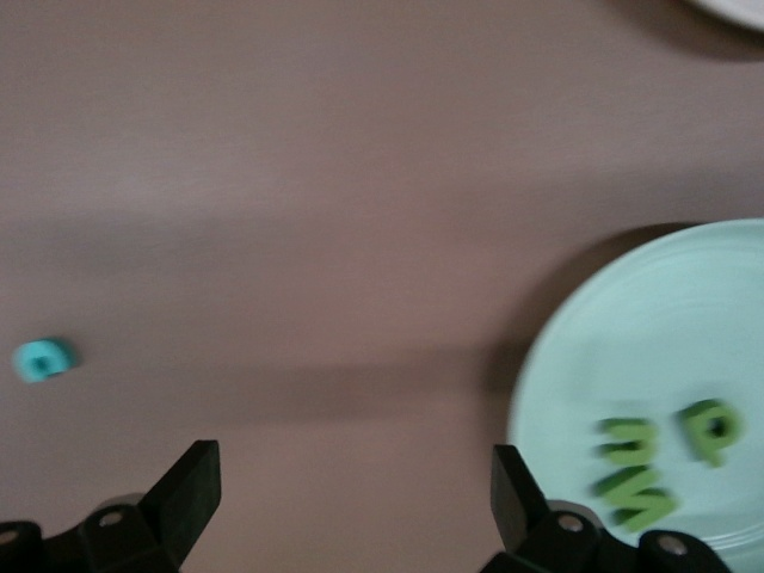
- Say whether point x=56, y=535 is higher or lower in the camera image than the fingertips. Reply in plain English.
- In the camera image, point x=56, y=535 appears lower than the fingertips.
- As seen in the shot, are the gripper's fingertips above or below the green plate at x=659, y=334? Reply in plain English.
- In the shot, the gripper's fingertips are below the green plate at x=659, y=334.
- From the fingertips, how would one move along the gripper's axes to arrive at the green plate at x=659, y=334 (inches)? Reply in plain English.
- To get to the green plate at x=659, y=334: 5.7 inches right, 1.4 inches up and 2.6 inches forward.
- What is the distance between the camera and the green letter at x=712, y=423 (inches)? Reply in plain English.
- Looks like 9.2 inches.
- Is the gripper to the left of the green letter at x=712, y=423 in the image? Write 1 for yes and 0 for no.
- 1
